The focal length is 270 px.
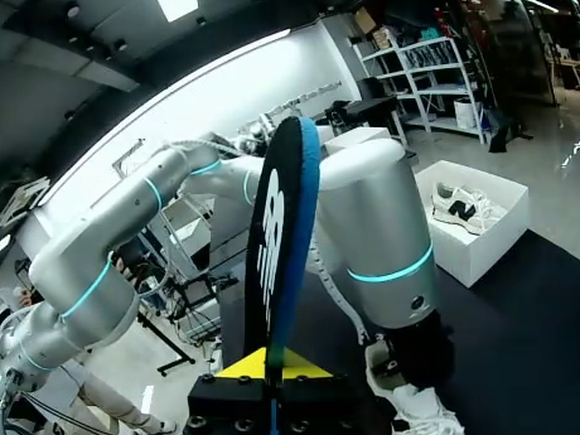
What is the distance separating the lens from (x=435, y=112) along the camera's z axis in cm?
370.4

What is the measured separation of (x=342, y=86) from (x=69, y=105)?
4.88 metres

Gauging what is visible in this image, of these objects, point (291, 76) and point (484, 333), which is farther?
point (291, 76)

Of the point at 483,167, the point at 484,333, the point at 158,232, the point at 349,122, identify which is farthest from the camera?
the point at 349,122

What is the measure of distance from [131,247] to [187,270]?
55.0cm

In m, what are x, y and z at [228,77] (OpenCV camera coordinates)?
(-1.012, -2.474, 4.083)

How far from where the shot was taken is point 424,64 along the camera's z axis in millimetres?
2918

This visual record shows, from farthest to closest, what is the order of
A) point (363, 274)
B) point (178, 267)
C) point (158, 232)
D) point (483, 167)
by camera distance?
point (483, 167) → point (178, 267) → point (158, 232) → point (363, 274)

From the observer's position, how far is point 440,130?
11.848ft

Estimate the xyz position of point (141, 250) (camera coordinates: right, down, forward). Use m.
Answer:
(-1.339, 0.266, 2.119)

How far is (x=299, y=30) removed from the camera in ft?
13.33

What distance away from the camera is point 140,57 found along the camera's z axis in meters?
3.42

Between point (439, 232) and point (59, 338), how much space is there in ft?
2.64

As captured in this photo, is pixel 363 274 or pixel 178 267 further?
pixel 178 267

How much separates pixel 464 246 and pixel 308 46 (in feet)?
16.17

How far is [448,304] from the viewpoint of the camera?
524 mm

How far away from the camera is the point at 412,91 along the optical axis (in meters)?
3.55

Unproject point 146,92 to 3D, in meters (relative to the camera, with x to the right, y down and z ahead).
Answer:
(-2.422, -2.276, 3.780)

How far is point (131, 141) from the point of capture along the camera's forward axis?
3993 millimetres

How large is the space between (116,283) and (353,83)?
512.3 centimetres

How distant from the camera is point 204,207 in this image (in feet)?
13.60

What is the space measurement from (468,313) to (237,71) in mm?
4742

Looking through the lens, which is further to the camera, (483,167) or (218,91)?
(218,91)
